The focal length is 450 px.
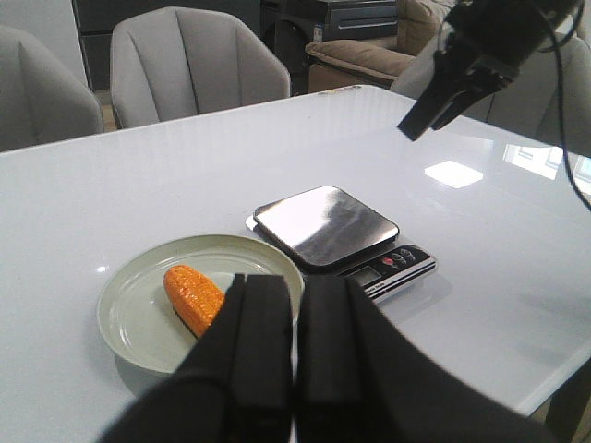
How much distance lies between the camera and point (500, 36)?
1.158 feet

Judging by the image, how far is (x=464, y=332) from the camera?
1.471ft

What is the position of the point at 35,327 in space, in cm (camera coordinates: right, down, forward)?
(-24.9, 12.0, 43.6)

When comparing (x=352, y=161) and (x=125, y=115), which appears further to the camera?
(x=125, y=115)

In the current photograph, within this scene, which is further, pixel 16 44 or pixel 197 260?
pixel 16 44

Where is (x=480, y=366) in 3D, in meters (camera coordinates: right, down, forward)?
(0.166, 0.150, 0.412)

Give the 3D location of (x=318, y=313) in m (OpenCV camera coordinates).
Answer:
(0.005, 0.024, 0.096)

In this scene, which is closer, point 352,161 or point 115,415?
point 115,415

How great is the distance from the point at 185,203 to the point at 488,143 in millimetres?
586

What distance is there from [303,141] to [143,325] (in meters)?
0.515

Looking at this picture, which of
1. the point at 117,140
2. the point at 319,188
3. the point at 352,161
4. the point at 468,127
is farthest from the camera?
the point at 468,127

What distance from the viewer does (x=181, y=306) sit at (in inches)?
16.32

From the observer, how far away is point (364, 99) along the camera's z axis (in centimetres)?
110.3

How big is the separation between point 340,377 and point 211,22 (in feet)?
4.284

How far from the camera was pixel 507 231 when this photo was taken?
1.997 ft

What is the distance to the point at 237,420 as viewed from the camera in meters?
0.071

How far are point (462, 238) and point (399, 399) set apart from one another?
56.3 centimetres

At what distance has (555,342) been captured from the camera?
17.30 inches

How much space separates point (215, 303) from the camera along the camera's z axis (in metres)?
0.404

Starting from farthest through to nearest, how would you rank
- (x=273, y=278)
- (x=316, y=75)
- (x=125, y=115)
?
(x=316, y=75) → (x=125, y=115) → (x=273, y=278)

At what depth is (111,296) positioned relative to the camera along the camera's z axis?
1.442 ft

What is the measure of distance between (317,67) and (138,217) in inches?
62.86

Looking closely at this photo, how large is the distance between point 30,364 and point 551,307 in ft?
1.671
